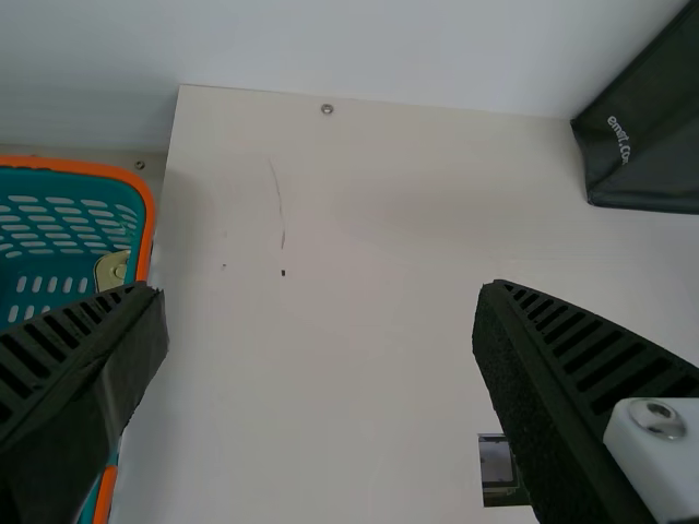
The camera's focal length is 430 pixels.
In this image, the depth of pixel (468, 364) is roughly 420 mm.
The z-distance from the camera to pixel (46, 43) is 433 mm.
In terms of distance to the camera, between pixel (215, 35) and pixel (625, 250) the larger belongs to pixel (625, 250).
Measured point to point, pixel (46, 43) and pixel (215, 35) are 175 mm apart.
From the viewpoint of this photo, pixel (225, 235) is 433 mm away.
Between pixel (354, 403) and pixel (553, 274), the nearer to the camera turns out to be pixel (354, 403).
